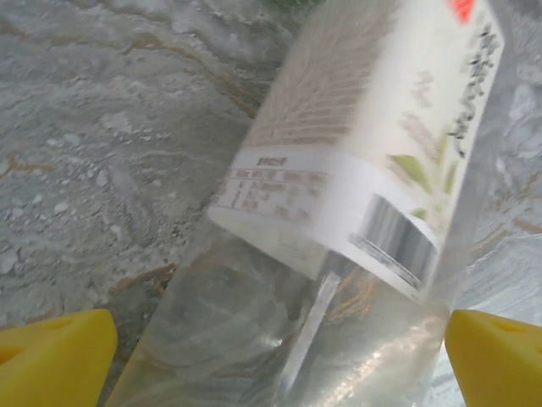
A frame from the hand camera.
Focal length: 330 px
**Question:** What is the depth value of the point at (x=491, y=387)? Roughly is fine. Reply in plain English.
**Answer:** The distance from the camera to the point at (x=491, y=387) is 7 centimetres.

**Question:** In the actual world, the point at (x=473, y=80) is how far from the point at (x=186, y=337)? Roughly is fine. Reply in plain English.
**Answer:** A straight line from the point at (x=473, y=80) to the point at (x=186, y=337) would be 11 centimetres long.

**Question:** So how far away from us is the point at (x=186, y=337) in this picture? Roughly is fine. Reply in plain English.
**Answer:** The point at (x=186, y=337) has a depth from the camera of 11 centimetres.

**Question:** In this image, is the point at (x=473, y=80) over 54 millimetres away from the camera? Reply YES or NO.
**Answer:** YES.

